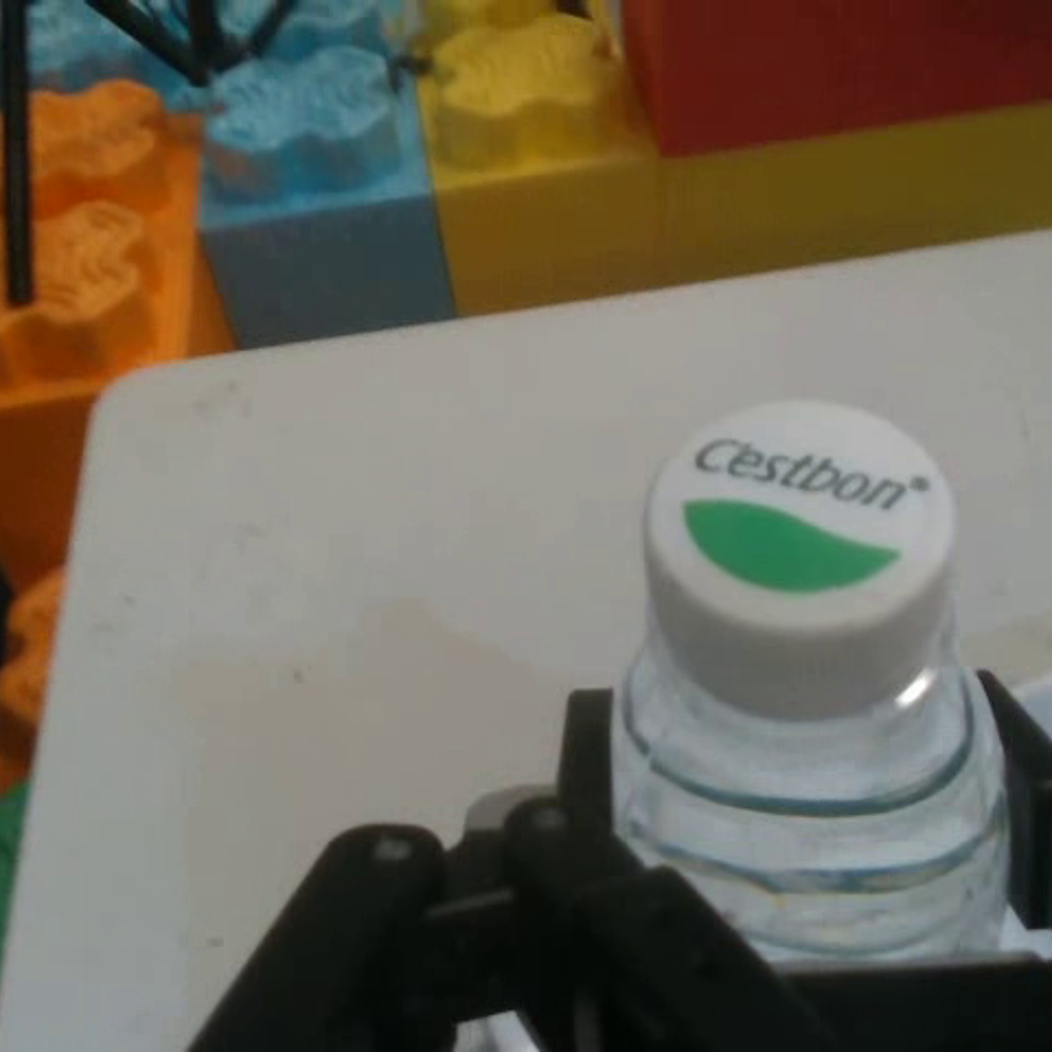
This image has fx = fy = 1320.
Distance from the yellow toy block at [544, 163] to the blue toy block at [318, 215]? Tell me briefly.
My estimate is 6 inches.

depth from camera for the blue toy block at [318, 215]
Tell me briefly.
Around 33 inches.

